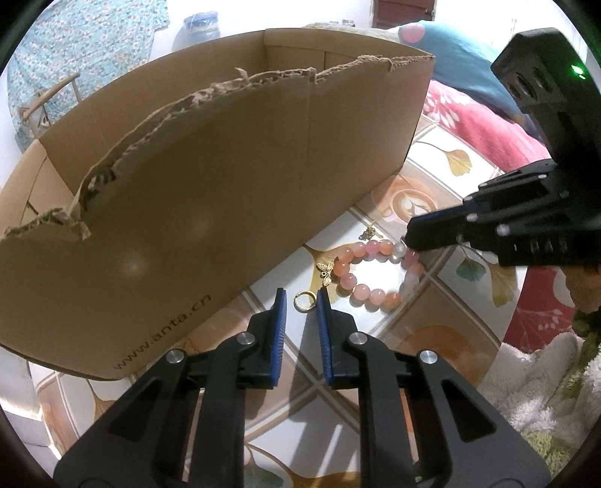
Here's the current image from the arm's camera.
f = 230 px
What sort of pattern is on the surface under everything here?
Tiles with leaves and coffee cups
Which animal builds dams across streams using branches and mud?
Beavers build dams from branches and mud.
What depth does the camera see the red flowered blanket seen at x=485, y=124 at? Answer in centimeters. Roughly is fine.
24cm or so.
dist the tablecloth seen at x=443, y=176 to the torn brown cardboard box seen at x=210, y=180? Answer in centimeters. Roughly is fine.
I'd say 22cm.
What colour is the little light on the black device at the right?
Green
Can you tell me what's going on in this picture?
A gripper's jaws are close to a small ring and a beaded bracelet, with a torn cardboard box beside them and another black gripper on the right.
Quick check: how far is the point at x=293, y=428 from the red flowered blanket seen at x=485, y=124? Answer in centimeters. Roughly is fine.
They're about 42cm apart.
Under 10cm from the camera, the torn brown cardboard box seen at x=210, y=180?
yes
